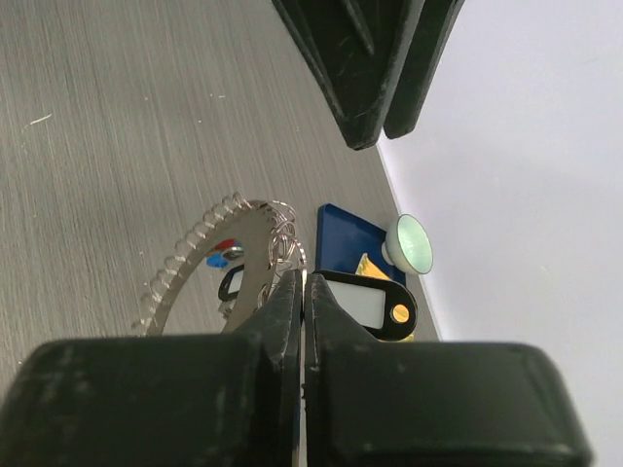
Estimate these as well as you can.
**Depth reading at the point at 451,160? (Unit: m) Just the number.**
0.737

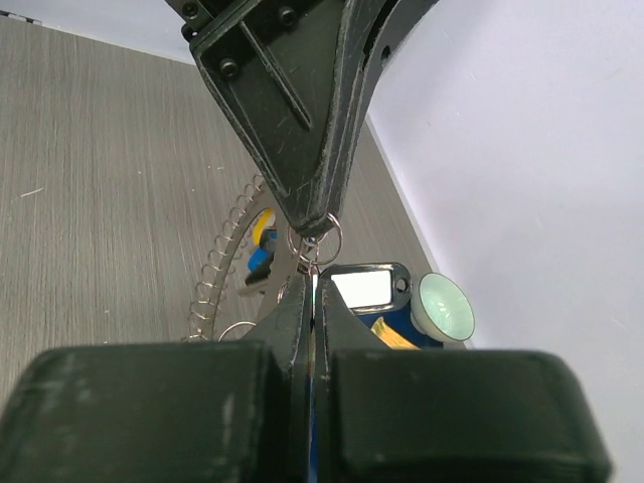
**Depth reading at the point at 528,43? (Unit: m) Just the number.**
0.619

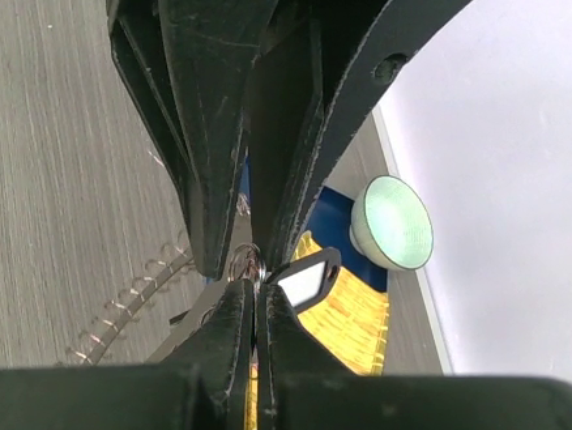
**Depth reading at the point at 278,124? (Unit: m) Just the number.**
0.140

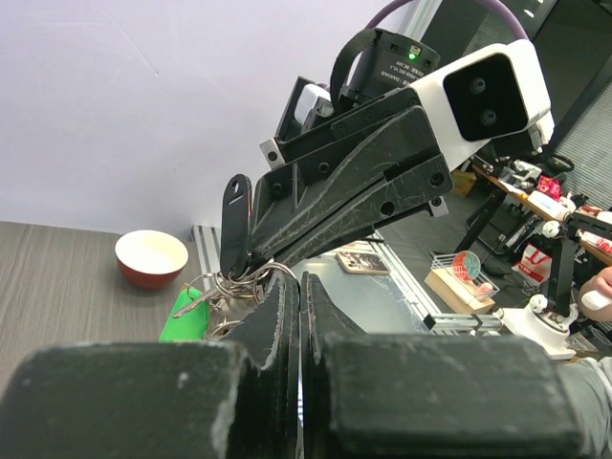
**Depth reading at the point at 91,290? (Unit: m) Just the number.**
0.599

